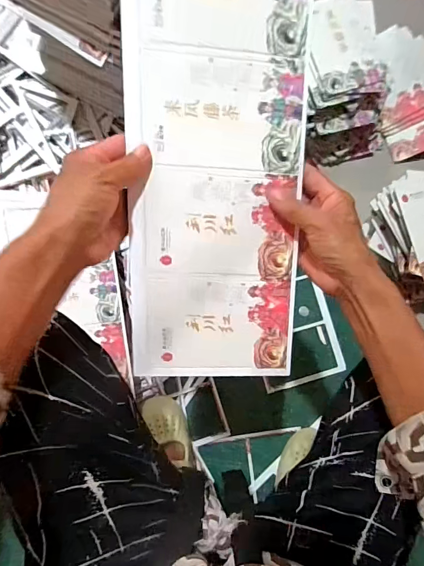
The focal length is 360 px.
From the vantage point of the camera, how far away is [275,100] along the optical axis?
352 millimetres

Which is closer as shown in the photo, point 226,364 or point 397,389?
point 397,389

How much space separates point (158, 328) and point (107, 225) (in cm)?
10.4

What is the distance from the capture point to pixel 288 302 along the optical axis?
36.3 centimetres

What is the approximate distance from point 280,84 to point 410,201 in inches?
10.08

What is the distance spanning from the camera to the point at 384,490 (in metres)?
0.325

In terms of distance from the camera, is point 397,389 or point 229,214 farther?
point 229,214

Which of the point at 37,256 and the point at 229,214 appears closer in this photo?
the point at 37,256

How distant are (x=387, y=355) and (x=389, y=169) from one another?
0.407 meters

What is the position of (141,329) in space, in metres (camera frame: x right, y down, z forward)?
(-0.067, 0.051, 0.360)

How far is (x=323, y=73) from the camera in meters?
0.542

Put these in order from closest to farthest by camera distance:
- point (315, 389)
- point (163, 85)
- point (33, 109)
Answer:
point (163, 85) < point (315, 389) < point (33, 109)

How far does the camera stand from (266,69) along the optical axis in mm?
352

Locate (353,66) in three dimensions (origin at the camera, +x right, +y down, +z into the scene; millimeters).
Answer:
(201, -289, 543)

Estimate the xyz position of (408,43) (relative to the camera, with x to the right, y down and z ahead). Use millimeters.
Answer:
(314, -363, 613)

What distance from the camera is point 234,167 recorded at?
35.4cm

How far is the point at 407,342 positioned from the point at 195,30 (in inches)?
12.66

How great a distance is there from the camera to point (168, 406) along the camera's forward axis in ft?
1.963

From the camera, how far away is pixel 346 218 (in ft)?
1.064

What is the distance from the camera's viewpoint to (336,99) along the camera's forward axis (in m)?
0.539

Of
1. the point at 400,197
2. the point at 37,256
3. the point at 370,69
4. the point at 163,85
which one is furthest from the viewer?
the point at 370,69

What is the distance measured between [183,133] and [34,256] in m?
0.166

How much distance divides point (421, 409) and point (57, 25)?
672mm
